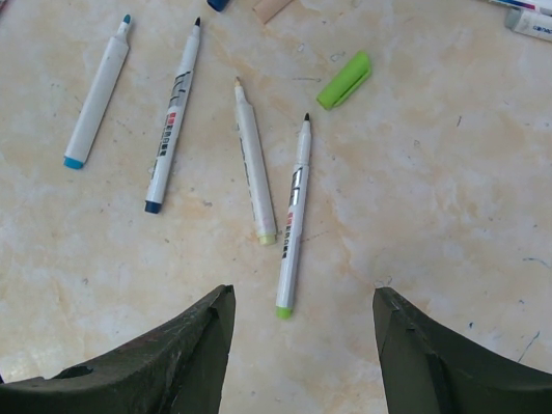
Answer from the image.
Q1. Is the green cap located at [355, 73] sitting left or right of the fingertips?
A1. Right

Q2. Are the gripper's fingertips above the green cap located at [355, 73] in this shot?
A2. No

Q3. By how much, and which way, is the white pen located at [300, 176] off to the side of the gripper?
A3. Left: 6 millimetres

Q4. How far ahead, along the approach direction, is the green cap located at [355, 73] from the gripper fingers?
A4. 168 millimetres

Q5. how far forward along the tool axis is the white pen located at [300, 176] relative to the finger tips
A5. 119 millimetres

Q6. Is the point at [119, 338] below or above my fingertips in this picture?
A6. Below

